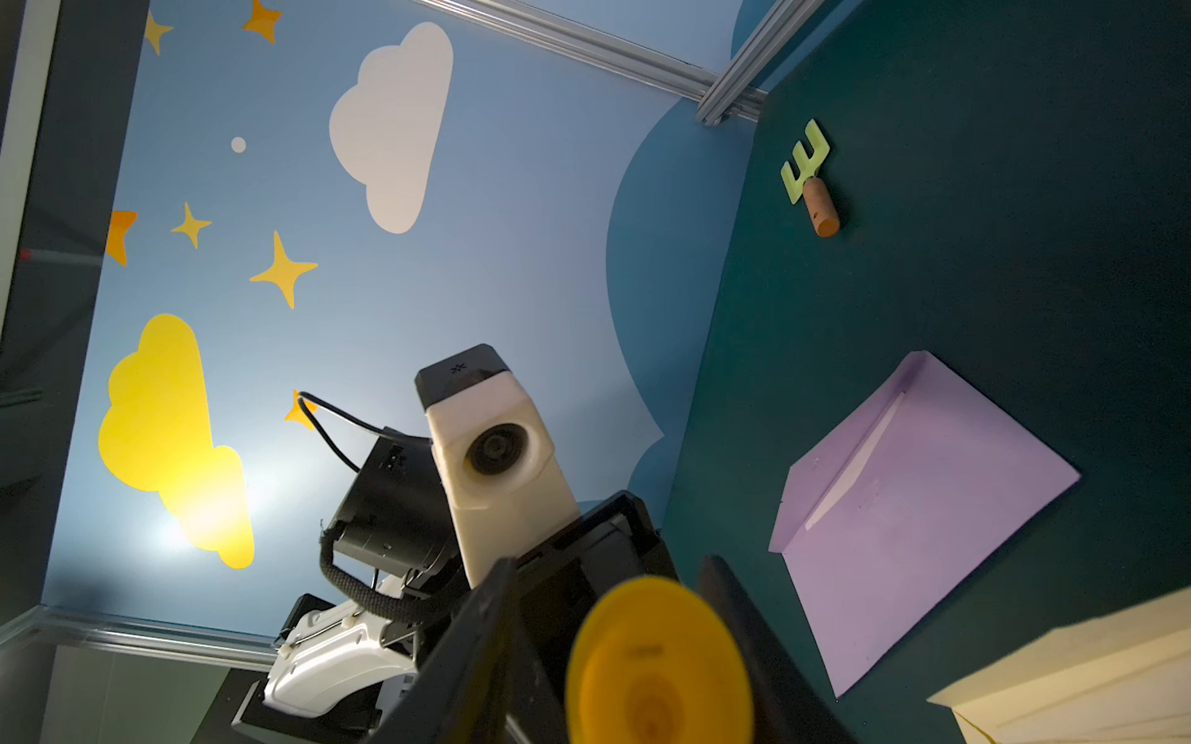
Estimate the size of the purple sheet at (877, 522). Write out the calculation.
Real size ~ 20.8 cm
Edges: (798, 595), (1000, 410)
Apparent size = sqrt((1000 - 798)**2 + (595 - 410)**2) = 274 px
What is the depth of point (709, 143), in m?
0.68
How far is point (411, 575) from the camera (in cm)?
22.2
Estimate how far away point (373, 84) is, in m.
0.61
